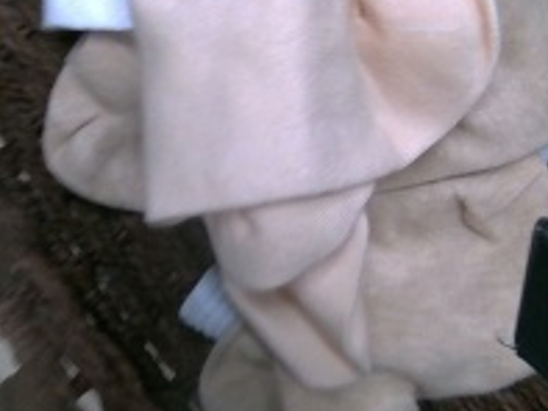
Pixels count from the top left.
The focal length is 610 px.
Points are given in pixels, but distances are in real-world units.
Query: distance between pixel [129, 259] and pixel [20, 273]?
Result: Approximately 5.1 cm
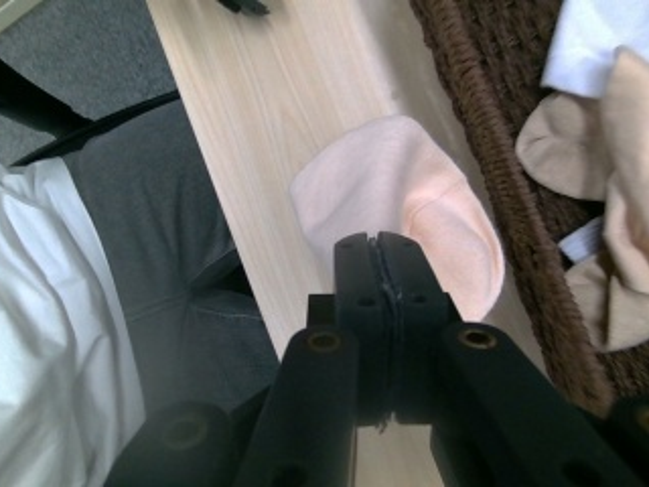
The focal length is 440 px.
Query: distance between pixel [55, 181] and pixel [639, 187]?
Result: Approximately 49.3 cm
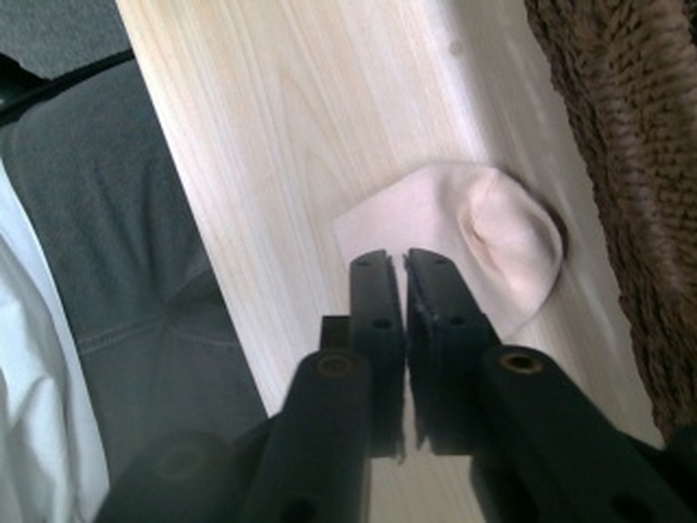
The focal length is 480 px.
Query: distance between pixel [179, 162] and pixel [25, 395]?
Result: Approximately 21.4 cm
